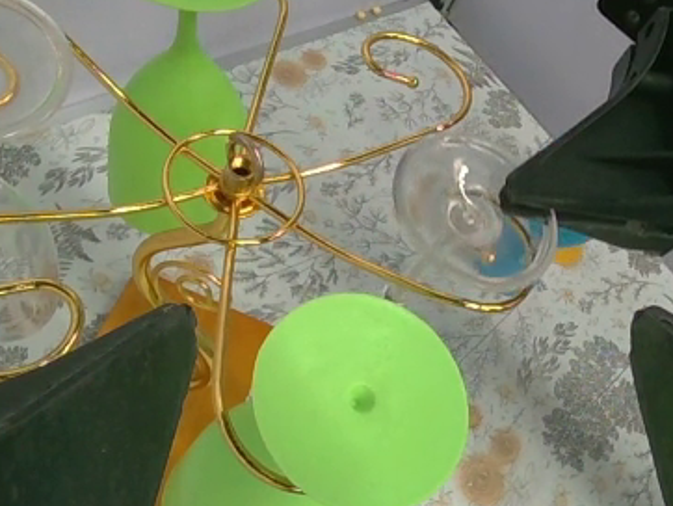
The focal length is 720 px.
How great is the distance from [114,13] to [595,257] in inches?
21.23

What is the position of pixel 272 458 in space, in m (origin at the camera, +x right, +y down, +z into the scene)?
(-0.020, 0.066, 0.239)

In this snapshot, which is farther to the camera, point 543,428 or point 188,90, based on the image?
point 543,428

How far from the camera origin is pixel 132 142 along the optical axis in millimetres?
402

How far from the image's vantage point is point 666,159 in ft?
0.909

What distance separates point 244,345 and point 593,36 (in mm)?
546

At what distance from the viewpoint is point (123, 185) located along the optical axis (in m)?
0.428

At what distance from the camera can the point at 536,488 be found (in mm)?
621

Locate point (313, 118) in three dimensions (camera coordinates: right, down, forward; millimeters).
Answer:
(-23, -140, 755)

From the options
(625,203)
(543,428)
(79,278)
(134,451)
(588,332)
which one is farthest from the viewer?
(588,332)

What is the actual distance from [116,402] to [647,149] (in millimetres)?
244

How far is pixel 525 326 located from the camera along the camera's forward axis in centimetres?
70.5

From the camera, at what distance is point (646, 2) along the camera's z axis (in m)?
0.341

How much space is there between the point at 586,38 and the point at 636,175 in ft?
1.993

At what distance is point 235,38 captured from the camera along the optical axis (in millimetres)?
758

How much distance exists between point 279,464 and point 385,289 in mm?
462

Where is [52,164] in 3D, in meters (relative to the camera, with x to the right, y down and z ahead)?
(-0.238, -0.076, 0.642)

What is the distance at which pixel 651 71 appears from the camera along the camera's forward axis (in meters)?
0.293

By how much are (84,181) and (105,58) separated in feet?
0.372

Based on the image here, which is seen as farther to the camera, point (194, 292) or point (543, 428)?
point (543, 428)

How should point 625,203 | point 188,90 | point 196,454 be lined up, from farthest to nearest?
point 188,90, point 196,454, point 625,203

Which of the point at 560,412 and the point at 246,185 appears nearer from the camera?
the point at 246,185

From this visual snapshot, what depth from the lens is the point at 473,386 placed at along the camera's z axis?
2.145 feet
